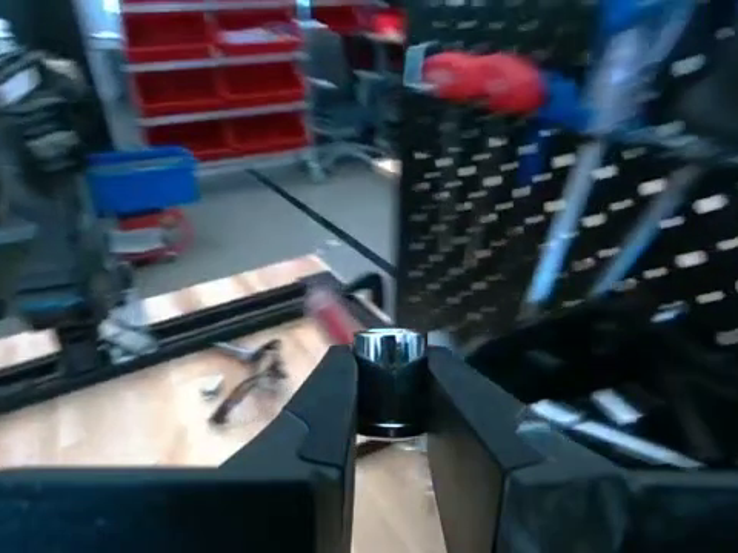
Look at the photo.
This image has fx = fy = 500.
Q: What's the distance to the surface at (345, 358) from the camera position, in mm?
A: approx. 96 mm
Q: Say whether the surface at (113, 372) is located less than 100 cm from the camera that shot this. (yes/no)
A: yes
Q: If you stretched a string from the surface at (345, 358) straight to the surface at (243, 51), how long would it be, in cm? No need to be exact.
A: approx. 373 cm
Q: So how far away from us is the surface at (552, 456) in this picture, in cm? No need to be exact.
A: approx. 6 cm
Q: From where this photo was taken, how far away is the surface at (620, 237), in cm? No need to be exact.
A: approx. 25 cm
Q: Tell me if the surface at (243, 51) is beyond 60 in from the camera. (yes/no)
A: yes
